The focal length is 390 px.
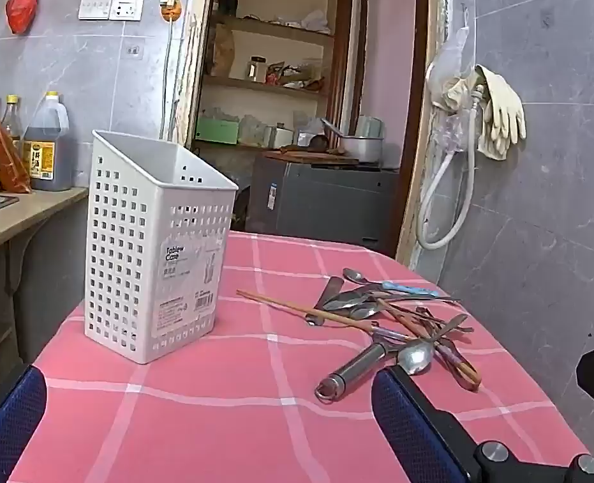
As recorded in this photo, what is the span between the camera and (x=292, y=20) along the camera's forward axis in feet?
7.16

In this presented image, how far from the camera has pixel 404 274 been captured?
630 millimetres

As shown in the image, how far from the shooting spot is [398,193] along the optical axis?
125.8 centimetres

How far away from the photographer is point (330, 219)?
1.51 m

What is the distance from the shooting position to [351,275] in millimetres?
590

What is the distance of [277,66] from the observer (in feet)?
7.34

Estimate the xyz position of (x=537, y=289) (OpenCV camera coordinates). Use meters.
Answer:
(0.576, 0.102, 0.796)

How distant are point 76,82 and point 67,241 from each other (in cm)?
43.7

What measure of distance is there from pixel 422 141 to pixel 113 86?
2.905 feet

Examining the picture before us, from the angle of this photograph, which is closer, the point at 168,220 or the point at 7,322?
the point at 168,220

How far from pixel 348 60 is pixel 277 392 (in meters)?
2.26

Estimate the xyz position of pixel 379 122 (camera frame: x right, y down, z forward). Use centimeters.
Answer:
(41.2, -55.6, 179.7)

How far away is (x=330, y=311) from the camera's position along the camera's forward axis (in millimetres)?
464

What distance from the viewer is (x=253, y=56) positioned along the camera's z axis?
2222 mm

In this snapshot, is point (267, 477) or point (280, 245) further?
point (280, 245)

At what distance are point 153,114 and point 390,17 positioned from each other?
55.44 inches

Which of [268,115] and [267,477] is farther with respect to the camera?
[268,115]

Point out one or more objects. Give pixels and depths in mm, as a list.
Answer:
- pink checked tablecloth [215,448]: 187 mm
- white perforated utensil holder [154,252]: 253 mm
